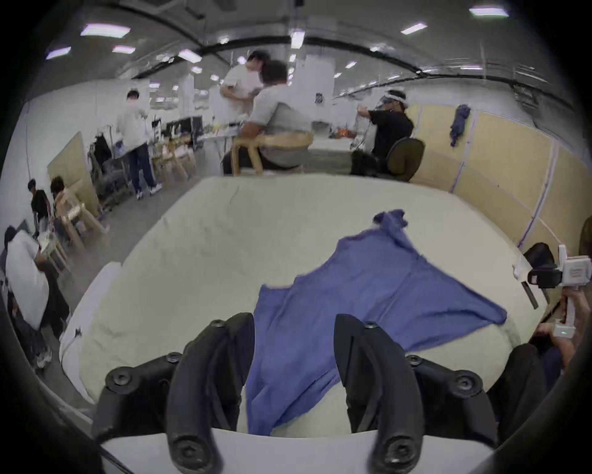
Prompt: The spot at (307, 214) to the spot at (171, 196), how far in inches? No need to be exact.
Response: 87 inches

Prompt: How much farther from the camera is the spot at (171, 196) than the spot at (439, 317) in inches? No need to be exact.
Response: 65 inches

Prompt: What's the depth of the spot at (393, 209) in this frame in inches? No need to be exact.
Response: 28 inches

Prompt: Can you tell how far the spot at (307, 214) is from the camera in inches? No need to be exact.
Response: 25 inches

Prompt: What's the depth to the spot at (269, 343) in inches? No need to be exact.
Response: 11 inches

